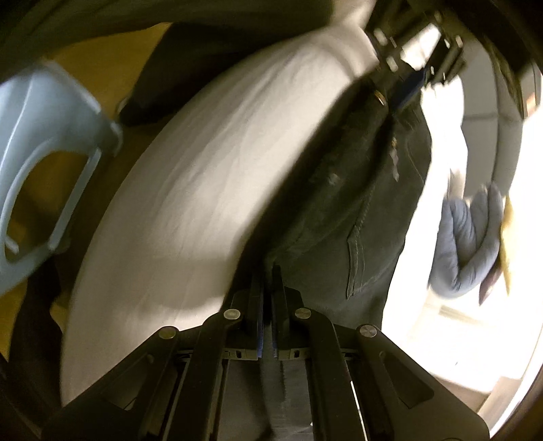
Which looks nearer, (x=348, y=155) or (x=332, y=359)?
(x=332, y=359)

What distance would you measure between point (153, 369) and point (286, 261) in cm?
10.5

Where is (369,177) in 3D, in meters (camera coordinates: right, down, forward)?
(0.088, -0.044, 0.174)

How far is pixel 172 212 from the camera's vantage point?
0.087 m

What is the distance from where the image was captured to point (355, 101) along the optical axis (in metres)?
0.150

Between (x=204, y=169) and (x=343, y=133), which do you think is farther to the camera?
(x=343, y=133)

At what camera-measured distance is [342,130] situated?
0.145 metres

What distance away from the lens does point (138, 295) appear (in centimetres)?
8.4

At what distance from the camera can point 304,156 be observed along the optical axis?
0.427ft

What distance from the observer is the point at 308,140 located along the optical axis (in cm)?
12.8

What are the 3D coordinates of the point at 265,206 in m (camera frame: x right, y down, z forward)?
(-0.004, -0.011, 0.120)

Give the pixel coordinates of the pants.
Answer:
[356,210]

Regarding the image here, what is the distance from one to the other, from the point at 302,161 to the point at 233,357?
0.115 metres

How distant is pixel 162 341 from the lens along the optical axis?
0.198 feet

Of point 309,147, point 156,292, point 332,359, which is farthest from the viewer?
point 309,147

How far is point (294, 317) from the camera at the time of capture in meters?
0.077

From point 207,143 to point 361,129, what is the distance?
0.387 feet
